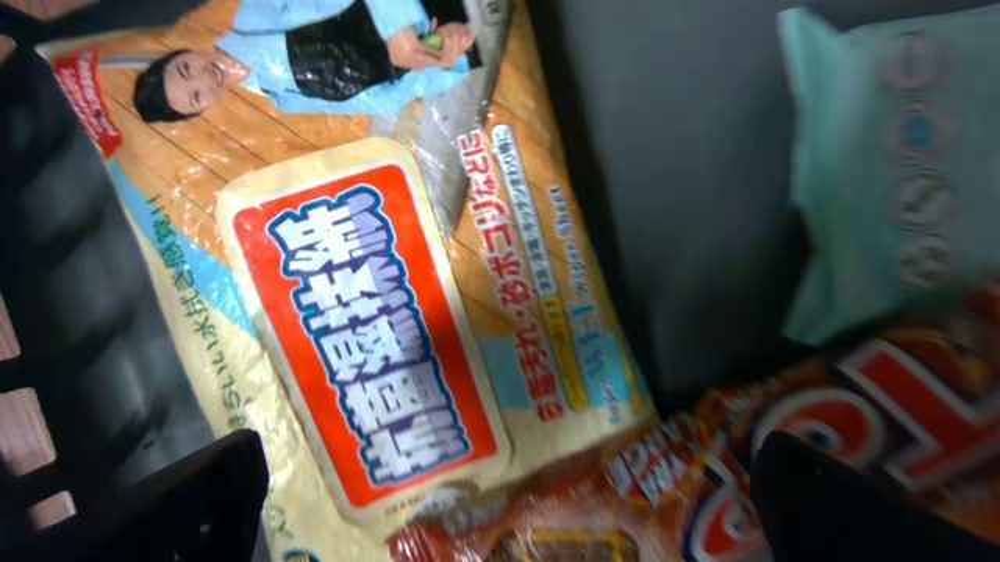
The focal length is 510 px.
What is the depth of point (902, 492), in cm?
11.9
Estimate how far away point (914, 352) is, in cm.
11.7
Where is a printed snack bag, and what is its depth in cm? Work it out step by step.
Location: (324, 135)
Edge pixels: (169, 323), (559, 144)
Span in the image = sqrt((559 - 169)^2 + (323 - 144)^2) = 429 px
Real span: about 11.1 cm
Depth = focal length * real span / span in the image = 510 * 11.1 / 429 = 13.2 cm
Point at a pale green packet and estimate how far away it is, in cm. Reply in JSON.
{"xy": [897, 78], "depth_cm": 11.5}
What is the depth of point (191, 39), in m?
0.121
